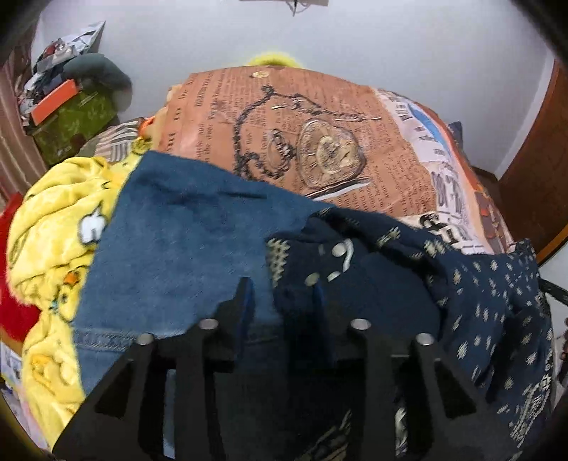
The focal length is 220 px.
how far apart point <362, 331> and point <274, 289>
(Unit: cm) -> 7.1 cm
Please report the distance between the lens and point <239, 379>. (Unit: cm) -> 10.2 cm
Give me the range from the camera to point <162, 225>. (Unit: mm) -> 133 mm
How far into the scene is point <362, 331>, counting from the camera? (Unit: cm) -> 7.0 cm
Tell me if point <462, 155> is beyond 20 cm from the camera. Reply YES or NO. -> YES
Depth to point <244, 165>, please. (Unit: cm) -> 26.9 cm
